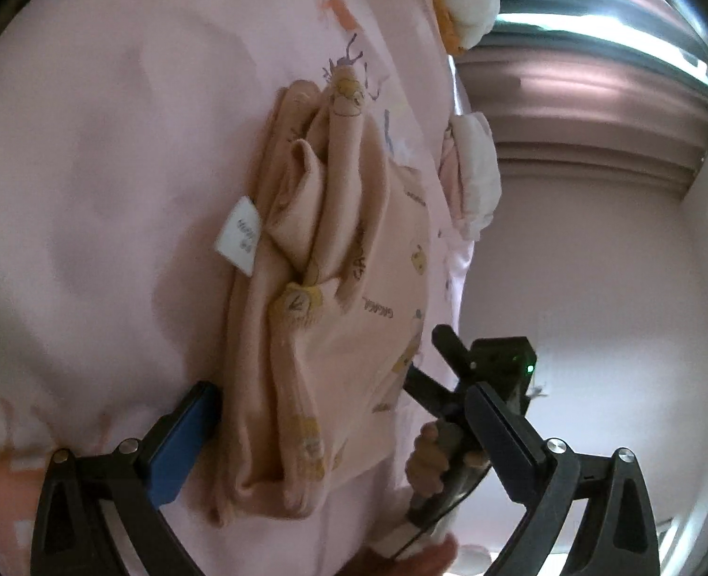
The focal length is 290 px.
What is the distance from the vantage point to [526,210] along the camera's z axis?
1.417 meters

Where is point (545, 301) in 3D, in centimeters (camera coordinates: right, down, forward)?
(100.2, 5.9, 128.9)

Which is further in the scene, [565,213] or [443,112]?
[565,213]

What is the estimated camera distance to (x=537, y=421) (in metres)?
1.156

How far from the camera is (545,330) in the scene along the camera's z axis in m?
1.257

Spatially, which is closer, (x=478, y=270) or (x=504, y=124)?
(x=504, y=124)

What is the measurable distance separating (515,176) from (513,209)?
22.5 centimetres

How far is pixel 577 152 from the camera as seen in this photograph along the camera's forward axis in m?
1.142

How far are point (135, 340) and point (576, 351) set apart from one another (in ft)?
5.366

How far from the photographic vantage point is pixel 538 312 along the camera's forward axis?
1.295 metres

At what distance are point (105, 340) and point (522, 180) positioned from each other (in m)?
1.876

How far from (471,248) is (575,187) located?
3.776ft

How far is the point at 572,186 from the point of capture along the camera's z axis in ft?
4.232

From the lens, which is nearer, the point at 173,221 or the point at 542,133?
the point at 173,221

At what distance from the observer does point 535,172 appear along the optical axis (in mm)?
1343

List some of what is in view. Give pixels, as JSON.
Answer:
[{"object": "white label", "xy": [239, 237]}, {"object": "peach garment", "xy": [329, 279]}, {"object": "pink bedsheet", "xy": [88, 190]}]

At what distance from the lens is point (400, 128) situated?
288mm

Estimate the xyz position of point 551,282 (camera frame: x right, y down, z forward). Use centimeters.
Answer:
(104.8, -4.2, 129.1)
